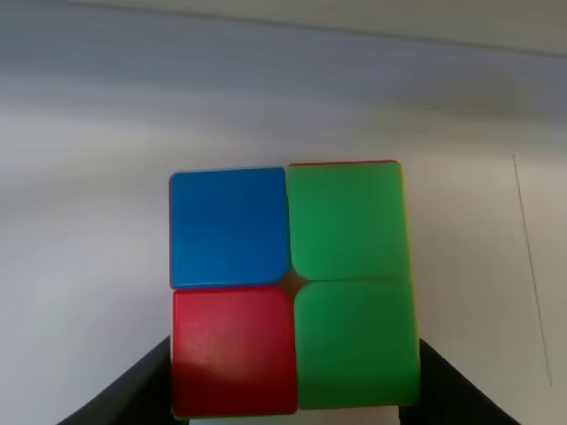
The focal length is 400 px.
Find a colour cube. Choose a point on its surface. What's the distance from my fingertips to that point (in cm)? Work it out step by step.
Where the fingertips would meet: at (298, 361), depth ≈ 9.7 cm
Colour cube: at (294, 325), depth ≈ 7.8 cm
Ahead = object depth - fingertip depth = 7.8 - 9.7 = -1.9 cm
Right of the fingertips ≈ -0.1 cm
Down from the fingertips ≈ -1.4 cm
Distance = √(ahead² + right² + down²) = √((-1.9)² + (-0.1)² + (-1.4)²) = 2.4 cm
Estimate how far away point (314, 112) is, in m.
0.175
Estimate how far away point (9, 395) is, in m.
0.121
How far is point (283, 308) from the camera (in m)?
0.078
